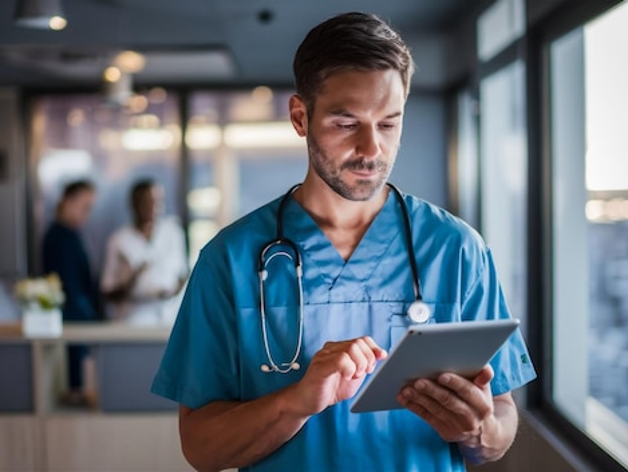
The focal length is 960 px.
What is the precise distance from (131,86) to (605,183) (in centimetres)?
441

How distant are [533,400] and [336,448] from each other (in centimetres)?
218

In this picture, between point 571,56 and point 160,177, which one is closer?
point 571,56

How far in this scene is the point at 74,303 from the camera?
17.1ft

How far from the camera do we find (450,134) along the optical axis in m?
6.13

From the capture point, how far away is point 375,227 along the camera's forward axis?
4.66 ft

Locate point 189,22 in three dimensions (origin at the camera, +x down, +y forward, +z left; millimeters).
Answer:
(-1057, 4750, 616)

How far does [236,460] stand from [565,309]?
2160 mm

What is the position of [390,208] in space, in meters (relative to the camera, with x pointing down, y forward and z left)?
(-0.04, 1.44, -0.11)

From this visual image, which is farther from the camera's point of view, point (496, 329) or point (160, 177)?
point (160, 177)

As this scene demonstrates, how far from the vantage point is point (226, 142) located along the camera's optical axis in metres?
6.82

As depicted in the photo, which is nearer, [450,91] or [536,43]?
[536,43]

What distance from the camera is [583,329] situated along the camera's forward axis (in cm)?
327

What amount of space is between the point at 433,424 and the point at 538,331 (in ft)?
6.97

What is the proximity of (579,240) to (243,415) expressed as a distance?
2224 millimetres

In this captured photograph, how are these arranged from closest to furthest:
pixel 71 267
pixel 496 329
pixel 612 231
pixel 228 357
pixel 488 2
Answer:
pixel 496 329
pixel 228 357
pixel 612 231
pixel 488 2
pixel 71 267

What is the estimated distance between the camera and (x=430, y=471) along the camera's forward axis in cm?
135

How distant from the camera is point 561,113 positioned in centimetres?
329

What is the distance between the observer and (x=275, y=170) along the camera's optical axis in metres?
6.82

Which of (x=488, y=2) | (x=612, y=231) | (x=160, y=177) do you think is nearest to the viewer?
(x=612, y=231)

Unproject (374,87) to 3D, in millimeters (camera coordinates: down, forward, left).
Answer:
(-196, 1279, -80)

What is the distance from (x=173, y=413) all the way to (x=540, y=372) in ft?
4.54

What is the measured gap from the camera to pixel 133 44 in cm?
508
